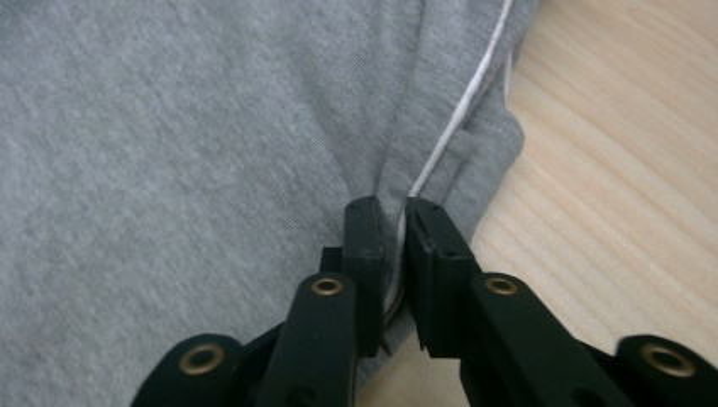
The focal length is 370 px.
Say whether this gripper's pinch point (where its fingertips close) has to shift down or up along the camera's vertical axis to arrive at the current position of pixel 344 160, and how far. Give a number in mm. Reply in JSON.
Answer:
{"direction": "up", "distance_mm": 18}

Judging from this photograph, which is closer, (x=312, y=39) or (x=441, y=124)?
(x=441, y=124)

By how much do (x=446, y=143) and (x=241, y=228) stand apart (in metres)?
0.059

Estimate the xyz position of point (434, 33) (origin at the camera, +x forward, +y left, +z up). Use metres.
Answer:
(0.105, -0.022, 0.049)

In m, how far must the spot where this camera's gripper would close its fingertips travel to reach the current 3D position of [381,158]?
0.023

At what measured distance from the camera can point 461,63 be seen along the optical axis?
100 millimetres

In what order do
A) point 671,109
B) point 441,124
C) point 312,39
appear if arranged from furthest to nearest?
point 671,109, point 312,39, point 441,124

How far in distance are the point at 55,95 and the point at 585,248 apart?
17.8cm

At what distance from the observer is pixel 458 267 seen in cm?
7.0

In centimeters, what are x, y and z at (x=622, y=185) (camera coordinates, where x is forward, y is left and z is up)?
(13.3, -9.6, 0.6)

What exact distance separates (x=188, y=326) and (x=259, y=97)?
0.224 feet

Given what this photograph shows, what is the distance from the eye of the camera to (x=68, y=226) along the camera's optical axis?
0.098 metres

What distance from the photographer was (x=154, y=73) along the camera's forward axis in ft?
0.387

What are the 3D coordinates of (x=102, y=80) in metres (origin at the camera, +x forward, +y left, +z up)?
(0.115, 0.081, 0.039)

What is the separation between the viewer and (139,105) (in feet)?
0.370

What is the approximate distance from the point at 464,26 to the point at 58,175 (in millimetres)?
121

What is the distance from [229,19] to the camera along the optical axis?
12.4cm

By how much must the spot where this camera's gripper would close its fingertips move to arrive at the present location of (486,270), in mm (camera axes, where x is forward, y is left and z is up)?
(7, -33, -15)

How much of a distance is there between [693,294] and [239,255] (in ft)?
0.477

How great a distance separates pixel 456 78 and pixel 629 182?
0.279 feet

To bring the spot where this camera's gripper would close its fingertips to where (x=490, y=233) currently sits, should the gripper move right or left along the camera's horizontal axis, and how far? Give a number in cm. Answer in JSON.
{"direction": "right", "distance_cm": 3.6}

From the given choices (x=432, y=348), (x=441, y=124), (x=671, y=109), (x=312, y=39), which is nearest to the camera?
(x=432, y=348)

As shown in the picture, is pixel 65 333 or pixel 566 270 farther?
pixel 566 270

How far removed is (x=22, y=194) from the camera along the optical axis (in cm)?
10.0

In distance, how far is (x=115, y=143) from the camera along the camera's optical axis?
108 mm

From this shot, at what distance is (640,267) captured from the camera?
12.3 cm

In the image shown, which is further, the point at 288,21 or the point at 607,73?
the point at 607,73
